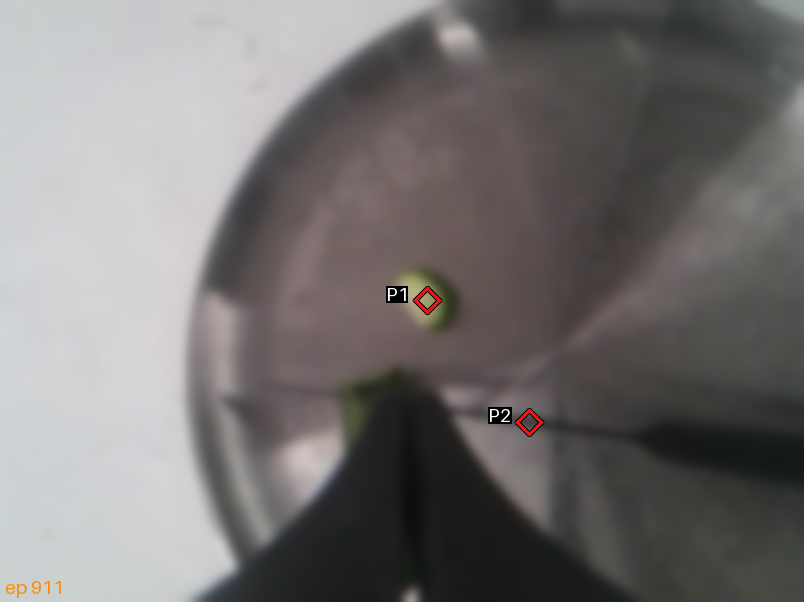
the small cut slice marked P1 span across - 2 centimetres
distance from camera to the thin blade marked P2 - 21 centimetres
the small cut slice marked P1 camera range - 22 centimetres
